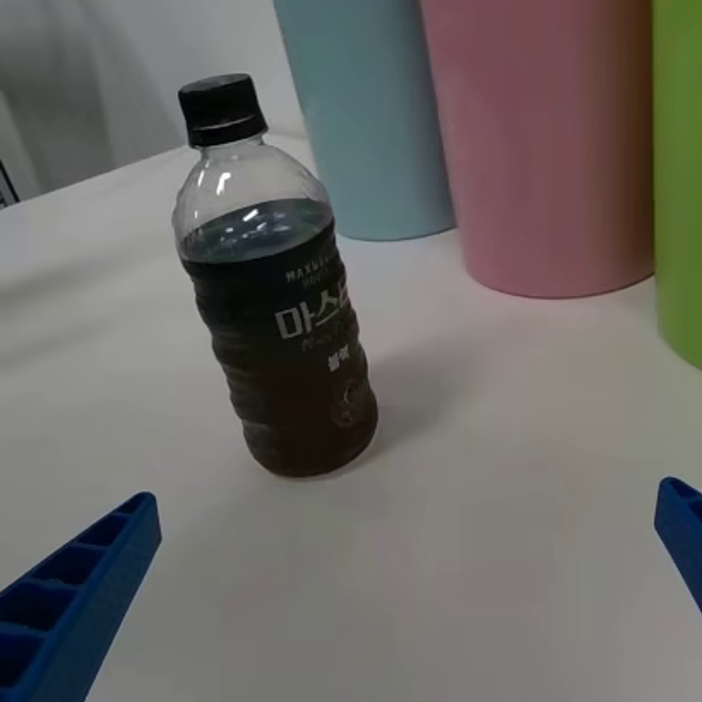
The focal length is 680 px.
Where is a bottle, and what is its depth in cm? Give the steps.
Location: (283, 285)
Edge pixels: (196, 293), (339, 258)
Span in the image = √((339 − 196)² + (293 − 258)²) = 147 px
Physical span ≈ 6.2 cm
Distance = focal length × physical span / span in the image = 680 × 6.2 / 147 = 28.7 cm
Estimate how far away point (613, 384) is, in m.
0.35
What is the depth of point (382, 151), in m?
0.52
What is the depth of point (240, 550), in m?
0.30
